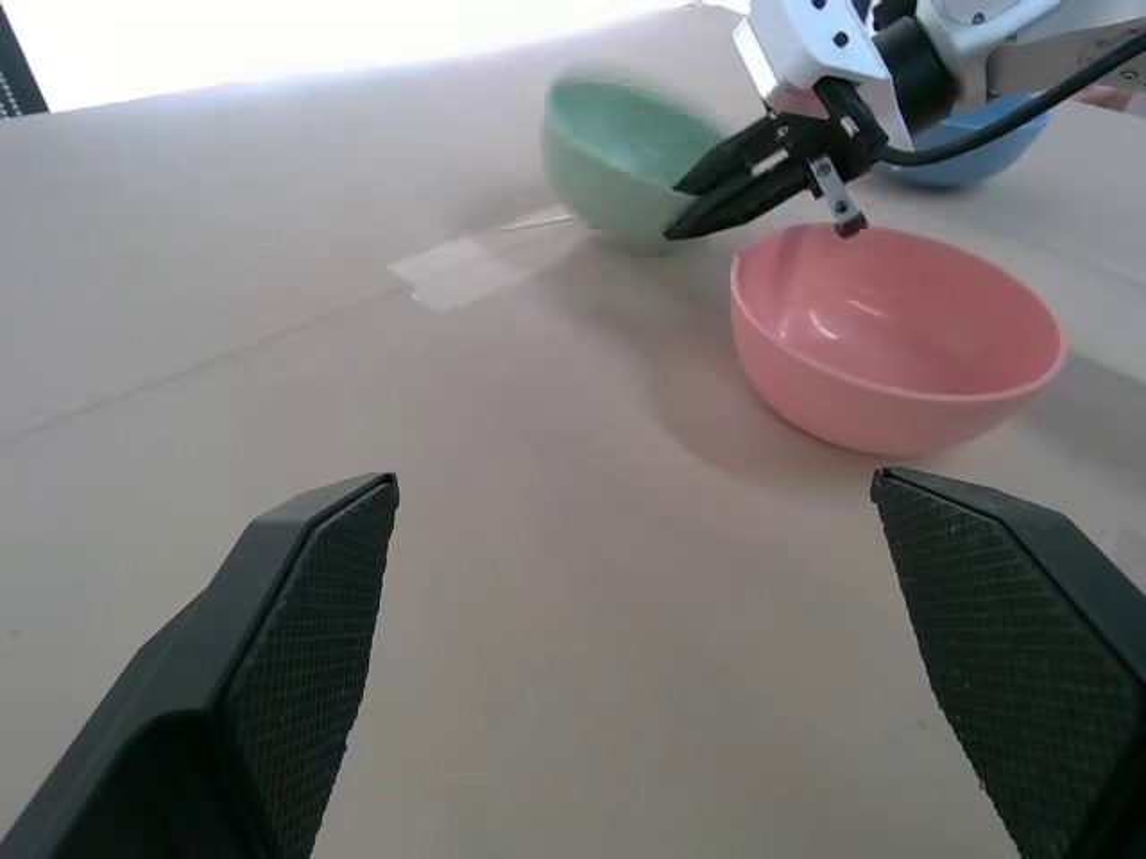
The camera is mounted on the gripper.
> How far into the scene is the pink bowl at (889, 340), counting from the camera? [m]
0.338 m
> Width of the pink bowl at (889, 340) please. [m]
0.123 m
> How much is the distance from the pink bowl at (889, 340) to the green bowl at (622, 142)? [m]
0.203 m
